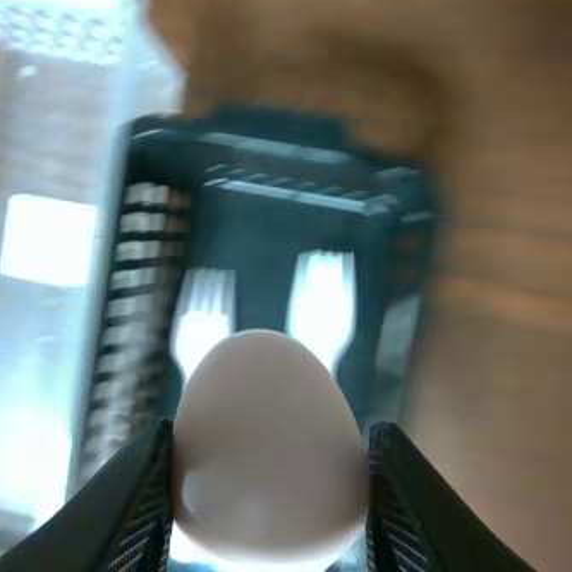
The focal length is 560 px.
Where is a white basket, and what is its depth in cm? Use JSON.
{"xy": [11, 59], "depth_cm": 30.8}
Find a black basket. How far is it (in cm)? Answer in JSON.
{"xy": [256, 188], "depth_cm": 28.7}
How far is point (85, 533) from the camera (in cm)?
6.4
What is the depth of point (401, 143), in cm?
27.9
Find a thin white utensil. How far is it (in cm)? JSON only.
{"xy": [325, 282], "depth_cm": 28.4}
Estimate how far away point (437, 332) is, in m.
0.281
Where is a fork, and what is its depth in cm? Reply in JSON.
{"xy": [201, 315], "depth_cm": 29.1}
